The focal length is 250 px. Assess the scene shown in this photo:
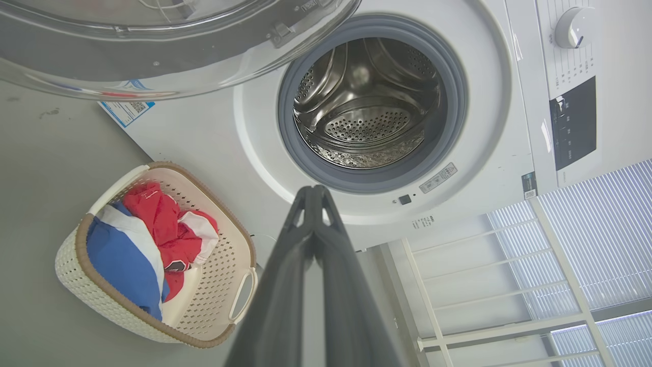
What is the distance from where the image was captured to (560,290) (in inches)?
62.60

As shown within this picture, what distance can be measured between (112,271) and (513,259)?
2190 mm

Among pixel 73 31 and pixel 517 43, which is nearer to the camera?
pixel 73 31

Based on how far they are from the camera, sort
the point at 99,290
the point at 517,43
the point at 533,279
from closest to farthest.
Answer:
the point at 99,290
the point at 517,43
the point at 533,279

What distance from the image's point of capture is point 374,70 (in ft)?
2.540

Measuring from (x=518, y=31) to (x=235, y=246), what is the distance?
0.655 metres

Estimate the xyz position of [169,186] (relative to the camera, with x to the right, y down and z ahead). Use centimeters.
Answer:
(-30.3, 1.7, 48.9)

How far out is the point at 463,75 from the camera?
41.2 centimetres

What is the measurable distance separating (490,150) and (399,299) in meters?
1.851

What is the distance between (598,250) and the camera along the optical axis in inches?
59.38

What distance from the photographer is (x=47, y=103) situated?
0.442 meters

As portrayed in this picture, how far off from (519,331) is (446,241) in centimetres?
74.9

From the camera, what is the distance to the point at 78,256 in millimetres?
287

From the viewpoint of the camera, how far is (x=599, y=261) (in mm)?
1501

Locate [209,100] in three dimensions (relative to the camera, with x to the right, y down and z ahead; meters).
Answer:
(-0.213, -0.143, 0.464)

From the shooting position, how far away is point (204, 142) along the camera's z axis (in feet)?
1.700

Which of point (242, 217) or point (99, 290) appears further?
point (242, 217)

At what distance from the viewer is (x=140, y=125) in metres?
0.513

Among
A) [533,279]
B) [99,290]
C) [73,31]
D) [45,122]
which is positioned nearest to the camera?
[73,31]

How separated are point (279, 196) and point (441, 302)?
194.9 cm

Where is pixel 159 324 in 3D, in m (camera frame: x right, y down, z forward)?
(-0.235, 0.210, 0.348)

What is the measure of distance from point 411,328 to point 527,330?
30.96 inches
